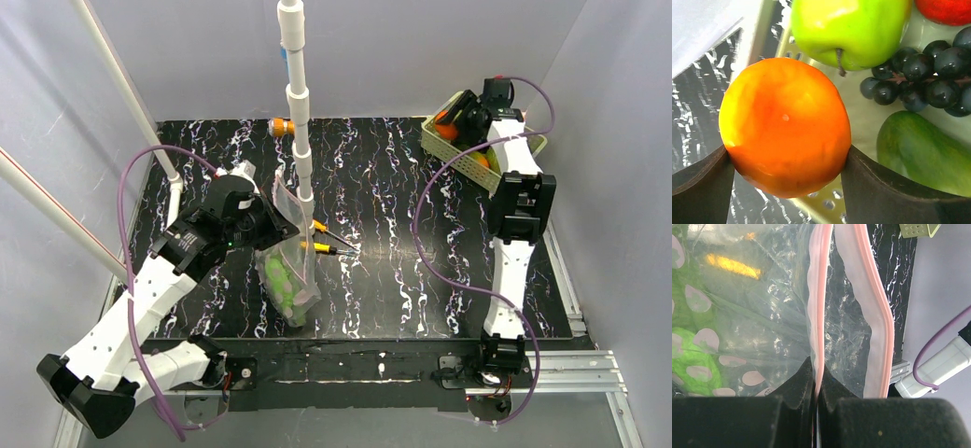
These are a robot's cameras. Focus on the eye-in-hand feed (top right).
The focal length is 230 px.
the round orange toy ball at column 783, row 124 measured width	6.7 cm
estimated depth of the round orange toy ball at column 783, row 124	11.5 cm
